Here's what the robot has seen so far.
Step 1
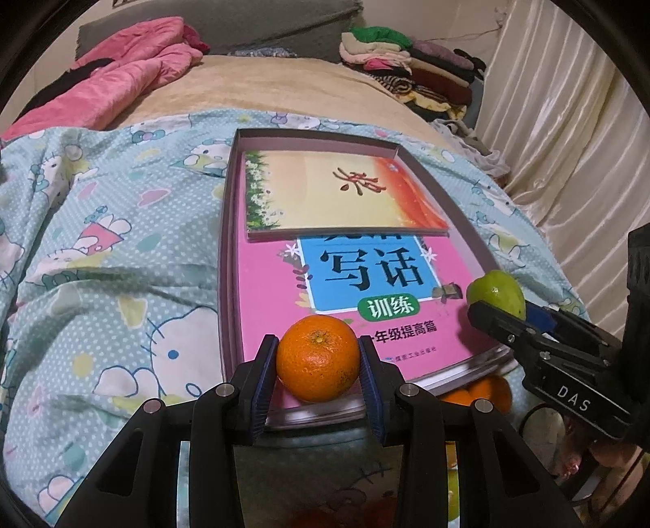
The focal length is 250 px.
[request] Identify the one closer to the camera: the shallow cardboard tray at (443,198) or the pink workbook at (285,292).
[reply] Between the shallow cardboard tray at (443,198) and the pink workbook at (285,292), the lens is nearest to the pink workbook.
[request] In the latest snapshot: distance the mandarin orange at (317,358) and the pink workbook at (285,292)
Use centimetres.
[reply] The 3D distance between the mandarin orange at (317,358) and the pink workbook at (285,292) comes to 7.7 centimeters.
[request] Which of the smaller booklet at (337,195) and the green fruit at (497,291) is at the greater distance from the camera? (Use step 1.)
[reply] Of the pair the smaller booklet at (337,195) and the green fruit at (497,291), the one farther out is the smaller booklet.
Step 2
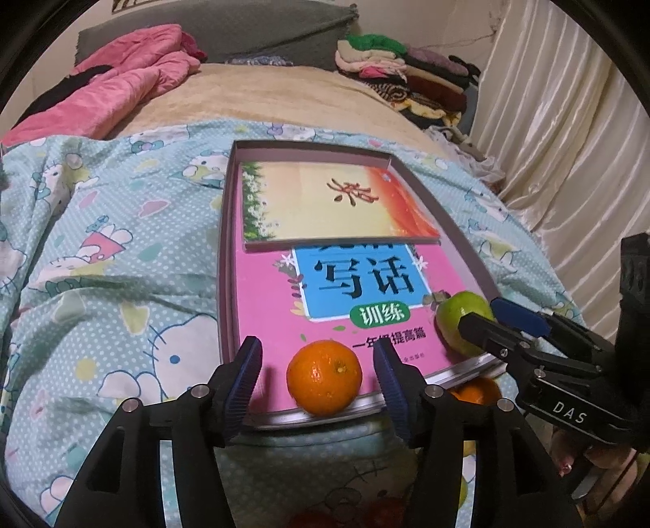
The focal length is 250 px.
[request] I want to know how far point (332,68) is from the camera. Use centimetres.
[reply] From the viewpoint of this photo, point (332,68) is 134.7 centimeters away.
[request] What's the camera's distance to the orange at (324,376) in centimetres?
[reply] The depth of the orange at (324,376) is 11.5 centimeters.
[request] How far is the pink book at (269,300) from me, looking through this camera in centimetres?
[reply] The distance from the camera to the pink book at (269,300) is 17.3 centimeters.
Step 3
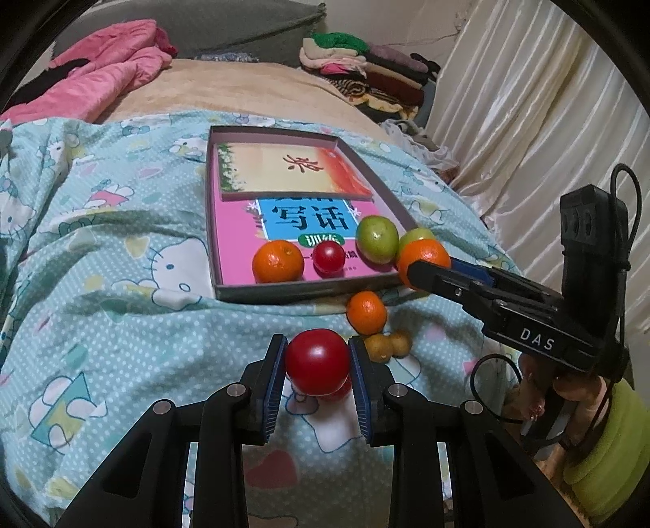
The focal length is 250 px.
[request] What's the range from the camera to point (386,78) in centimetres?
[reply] The picture puts point (386,78) at a depth of 126.2 centimeters.
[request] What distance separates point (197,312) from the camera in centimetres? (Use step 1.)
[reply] The distance between the lens and point (197,312) is 14.6 centimeters.
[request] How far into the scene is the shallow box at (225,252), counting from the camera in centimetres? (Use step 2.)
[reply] The shallow box at (225,252) lies at roughly 16.9 centimeters from the camera.
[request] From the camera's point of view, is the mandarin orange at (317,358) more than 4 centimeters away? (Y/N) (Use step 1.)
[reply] Y
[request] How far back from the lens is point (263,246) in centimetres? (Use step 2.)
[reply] Measured from the camera, point (263,246) is 19.8 centimeters away.
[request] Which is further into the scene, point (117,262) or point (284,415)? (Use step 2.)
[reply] For point (117,262) versus point (284,415), the deeper object is point (117,262).
